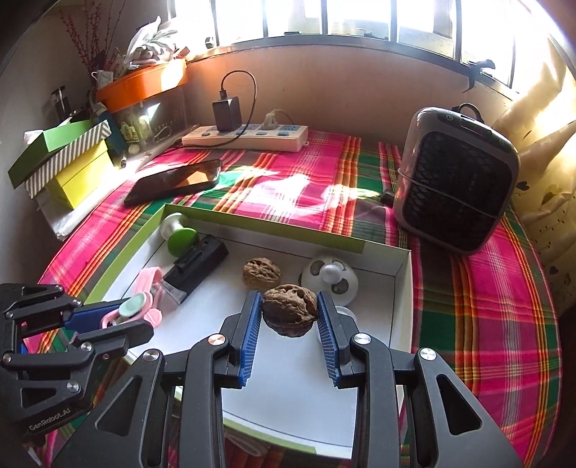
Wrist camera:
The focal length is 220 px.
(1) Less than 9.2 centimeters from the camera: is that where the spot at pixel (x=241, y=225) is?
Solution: No
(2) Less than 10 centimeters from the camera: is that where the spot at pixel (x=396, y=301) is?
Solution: No
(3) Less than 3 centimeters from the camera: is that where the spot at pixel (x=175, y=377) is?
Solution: No
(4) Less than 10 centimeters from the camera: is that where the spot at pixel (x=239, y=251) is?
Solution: No
